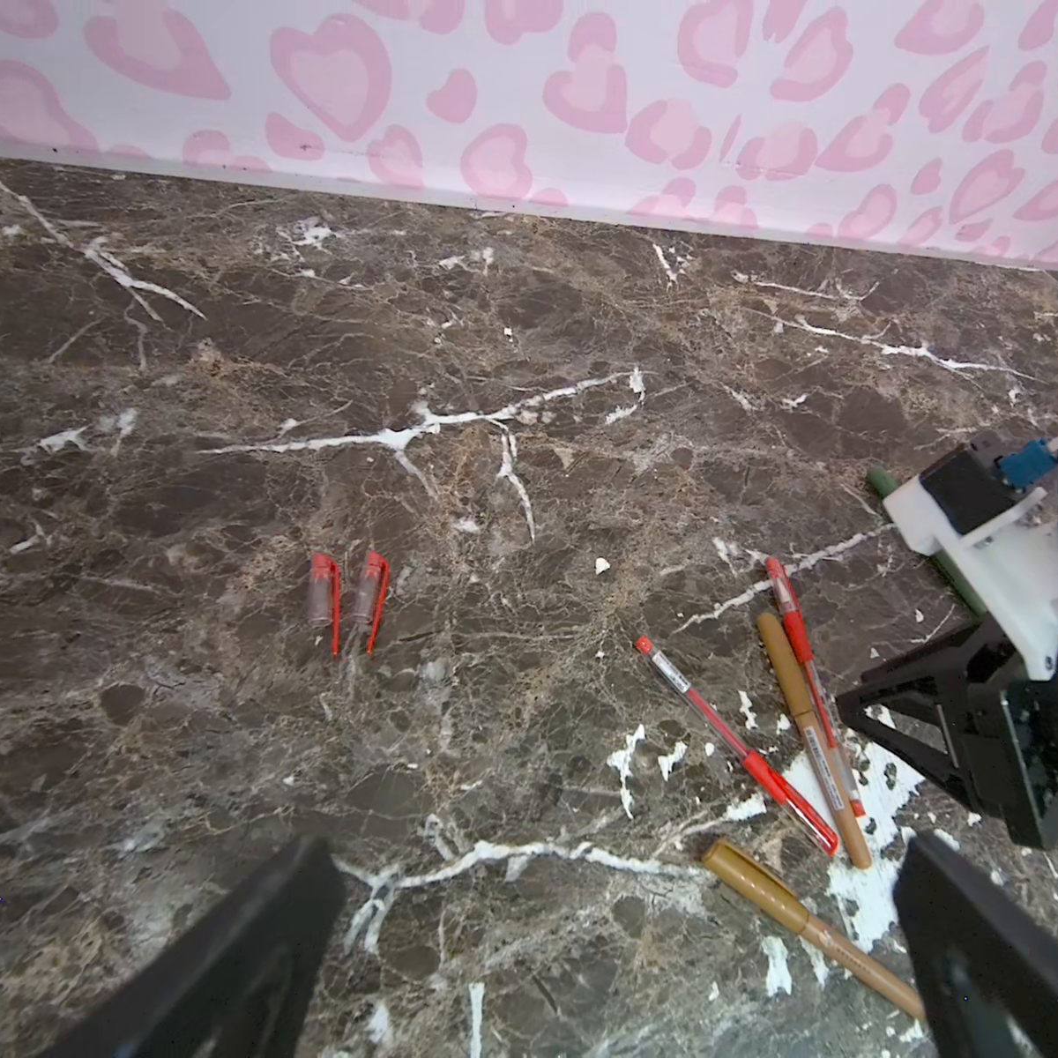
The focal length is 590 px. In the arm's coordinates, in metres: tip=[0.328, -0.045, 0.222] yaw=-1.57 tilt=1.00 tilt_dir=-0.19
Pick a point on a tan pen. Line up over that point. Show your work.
Tan pen: at (783, 659)
Where the gripper would land: (475, 878)
Gap right in the image ≈ 0.171 m
Gap up in the image ≈ 0.106 m
Image right, in the arm's axes = (cos(yaw), sin(yaw)) = (cos(-1.57), sin(-1.57)) = (0.001, -1.000)
Image up, in the arm's axes = (-sin(yaw), cos(yaw)) = (1.000, 0.001)
Move = gap right × image right + gap up × image up = 0.171 × (0.001, -1.000) + 0.106 × (1.000, 0.001) = (0.106, -0.171) m
Target = tip + move = (0.328, -0.045) + (0.106, -0.171) = (0.434, -0.216) m
Distance to move = √(0.106² + (-0.171)²) = 0.201 m
Already lined up (within 0.02 m)? 0.201 ≥ 0.02, so no
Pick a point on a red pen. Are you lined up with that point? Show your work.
Red pen: at (771, 780)
Where the gripper would land: (475, 878)
Gap right in the image ≈ 0.154 m
Gap up in the image ≈ 0.042 m
Image right, in the arm's axes = (cos(yaw), sin(yaw)) = (cos(-1.57), sin(-1.57)) = (0.001, -1.000)
Image up, in the arm's axes = (-sin(yaw), cos(yaw)) = (1.000, 0.001)
Move = gap right × image right + gap up × image up = 0.154 × (0.001, -1.000) + 0.042 × (1.000, 0.001) = (0.042, -0.154) m
Target = tip + move = (0.328, -0.045) + (0.042, -0.154) = (0.370, -0.199) m
Distance to move = √(0.042² + (-0.154)²) = 0.160 m
Lined up (within 0.02 m)? 0.160 ≥ 0.02, so no
